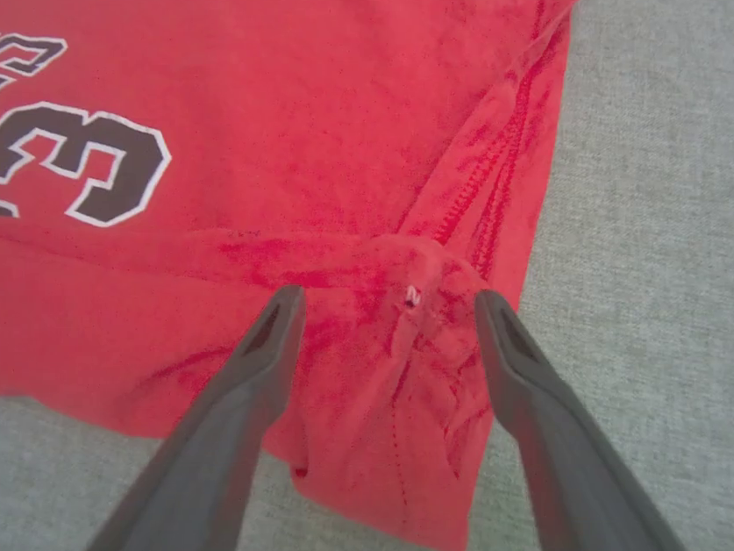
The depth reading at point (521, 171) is 0.145 metres.
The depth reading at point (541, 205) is 0.142 metres.
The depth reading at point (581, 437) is 0.068 metres.
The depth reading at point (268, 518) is 0.125 metres.
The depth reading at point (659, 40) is 0.165 metres.
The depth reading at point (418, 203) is 0.138 metres.
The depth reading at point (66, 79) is 0.188 metres.
